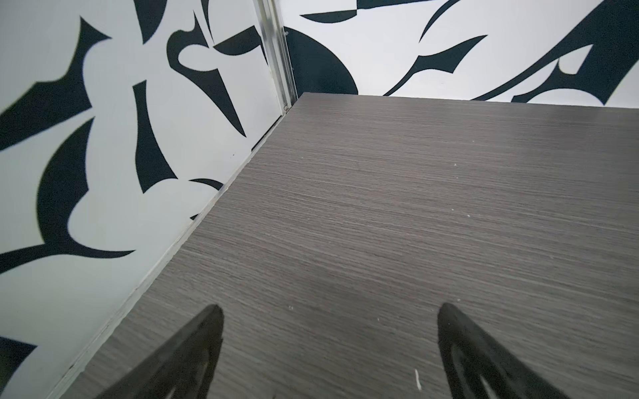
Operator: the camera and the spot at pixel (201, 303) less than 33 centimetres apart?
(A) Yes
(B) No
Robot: (A)
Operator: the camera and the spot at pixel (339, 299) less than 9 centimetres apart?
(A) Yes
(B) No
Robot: (B)
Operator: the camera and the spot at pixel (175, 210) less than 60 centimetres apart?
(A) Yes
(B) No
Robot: (A)
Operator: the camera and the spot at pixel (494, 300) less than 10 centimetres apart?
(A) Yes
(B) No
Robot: (B)
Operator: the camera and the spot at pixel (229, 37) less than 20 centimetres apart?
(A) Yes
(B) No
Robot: (B)
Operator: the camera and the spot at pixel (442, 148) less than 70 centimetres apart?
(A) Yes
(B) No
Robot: (A)
